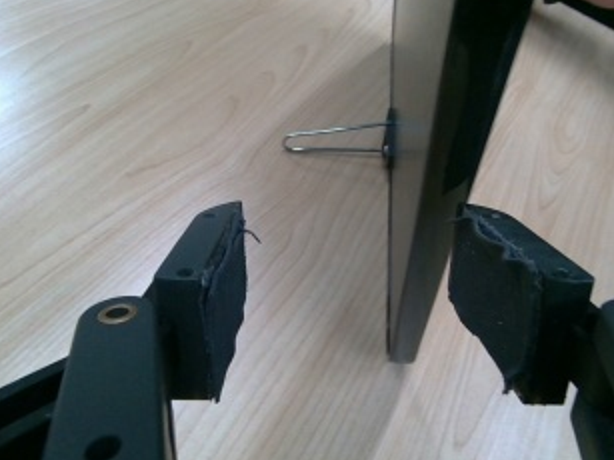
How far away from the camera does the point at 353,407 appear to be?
209 mm

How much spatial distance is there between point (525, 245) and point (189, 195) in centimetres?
20.4

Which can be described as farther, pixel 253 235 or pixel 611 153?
pixel 611 153

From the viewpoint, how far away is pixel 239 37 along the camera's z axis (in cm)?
34.3

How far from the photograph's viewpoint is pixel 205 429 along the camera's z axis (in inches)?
7.47

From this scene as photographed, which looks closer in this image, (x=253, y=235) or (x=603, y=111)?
(x=253, y=235)

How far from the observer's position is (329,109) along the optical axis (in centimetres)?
32.0

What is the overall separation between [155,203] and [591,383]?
22.3 centimetres

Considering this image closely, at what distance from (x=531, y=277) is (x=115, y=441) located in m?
0.067

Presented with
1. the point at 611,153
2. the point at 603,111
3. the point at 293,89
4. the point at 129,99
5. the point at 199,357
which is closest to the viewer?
the point at 199,357

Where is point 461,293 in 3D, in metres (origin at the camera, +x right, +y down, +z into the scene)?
(0.036, 0.015, 0.103)

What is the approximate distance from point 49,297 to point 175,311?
0.165 meters

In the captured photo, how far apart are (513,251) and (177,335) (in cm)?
6.3

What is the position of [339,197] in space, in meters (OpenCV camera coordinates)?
(0.020, -0.021, 0.277)

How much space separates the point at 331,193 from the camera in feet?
0.911

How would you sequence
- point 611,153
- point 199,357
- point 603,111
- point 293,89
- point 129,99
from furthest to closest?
1. point 603,111
2. point 611,153
3. point 293,89
4. point 129,99
5. point 199,357

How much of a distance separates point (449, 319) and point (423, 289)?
8.9 cm

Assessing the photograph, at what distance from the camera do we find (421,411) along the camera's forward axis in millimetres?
215

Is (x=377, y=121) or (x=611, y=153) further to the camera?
(x=611, y=153)

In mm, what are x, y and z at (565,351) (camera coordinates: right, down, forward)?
(44, 21, 74)

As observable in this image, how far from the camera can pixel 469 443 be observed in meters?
0.212

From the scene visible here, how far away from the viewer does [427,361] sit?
23.0 cm

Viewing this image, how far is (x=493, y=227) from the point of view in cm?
9.2
